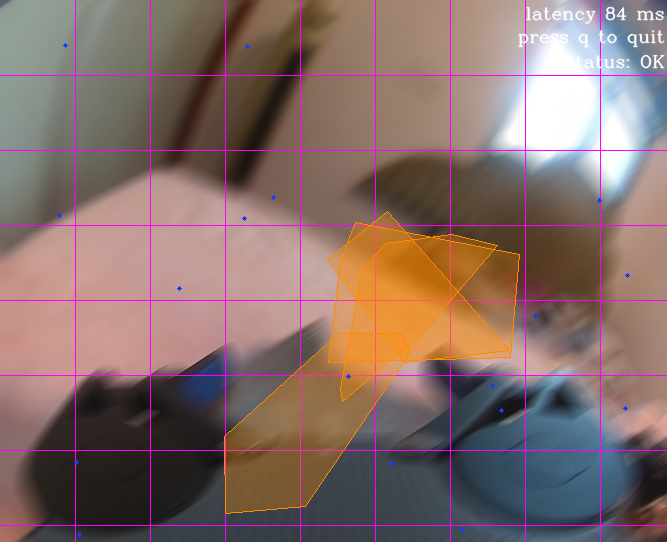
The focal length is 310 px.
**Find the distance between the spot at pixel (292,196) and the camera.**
124.0 centimetres

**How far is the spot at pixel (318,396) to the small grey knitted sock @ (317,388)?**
0.8 centimetres

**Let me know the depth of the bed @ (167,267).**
27.8 centimetres

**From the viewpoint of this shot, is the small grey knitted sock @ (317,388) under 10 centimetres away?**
Nope

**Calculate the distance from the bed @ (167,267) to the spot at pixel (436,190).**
116.3 centimetres

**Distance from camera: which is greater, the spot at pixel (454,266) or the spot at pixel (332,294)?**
The spot at pixel (454,266)

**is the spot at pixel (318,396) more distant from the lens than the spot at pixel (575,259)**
Nope

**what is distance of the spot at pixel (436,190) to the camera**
120.6 centimetres

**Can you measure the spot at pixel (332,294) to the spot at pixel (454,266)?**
81.3 centimetres

